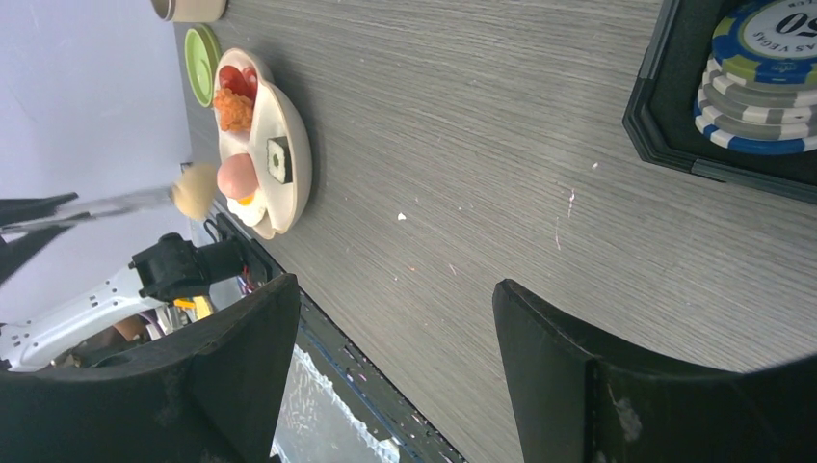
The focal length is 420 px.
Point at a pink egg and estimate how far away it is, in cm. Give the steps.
Location: (236, 171)
Opposite edges: (229, 157), (243, 197)
Apparent size = √((243 - 229)² + (197 - 157)²) = 42 px
Real size ≈ 4.8 cm
Distance from the camera = focal length × real size / apparent size = 420 × 4.8 / 42 = 48.0 cm
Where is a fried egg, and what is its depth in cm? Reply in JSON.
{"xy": [248, 207], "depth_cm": 52.2}
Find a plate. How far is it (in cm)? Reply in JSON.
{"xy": [276, 118], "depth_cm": 42.6}
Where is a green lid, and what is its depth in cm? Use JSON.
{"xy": [202, 52], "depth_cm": 57.8}
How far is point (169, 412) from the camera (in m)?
0.07
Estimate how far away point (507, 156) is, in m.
0.26
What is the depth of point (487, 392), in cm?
33.1
